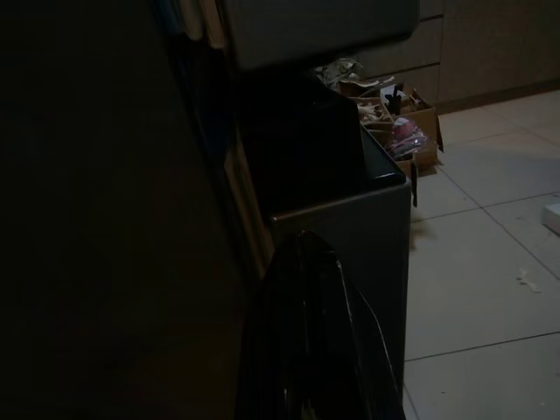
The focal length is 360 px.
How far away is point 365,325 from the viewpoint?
74mm

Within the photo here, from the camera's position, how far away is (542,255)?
108.1 cm

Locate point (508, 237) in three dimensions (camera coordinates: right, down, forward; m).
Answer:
(0.732, 0.088, 1.157)

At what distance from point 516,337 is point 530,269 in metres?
0.24

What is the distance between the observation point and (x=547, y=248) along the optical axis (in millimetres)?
1097

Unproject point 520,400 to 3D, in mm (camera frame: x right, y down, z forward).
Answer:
(546, 436, 825)

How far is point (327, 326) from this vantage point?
7.1 cm

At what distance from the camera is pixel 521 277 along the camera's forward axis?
103.8 cm

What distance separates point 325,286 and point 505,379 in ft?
3.34

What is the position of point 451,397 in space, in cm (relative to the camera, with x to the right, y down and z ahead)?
(40.0, 44.5, 85.0)

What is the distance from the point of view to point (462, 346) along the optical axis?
0.93m

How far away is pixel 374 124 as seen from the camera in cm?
108.6

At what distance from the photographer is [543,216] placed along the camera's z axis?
1157 mm

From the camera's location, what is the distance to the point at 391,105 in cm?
135.8
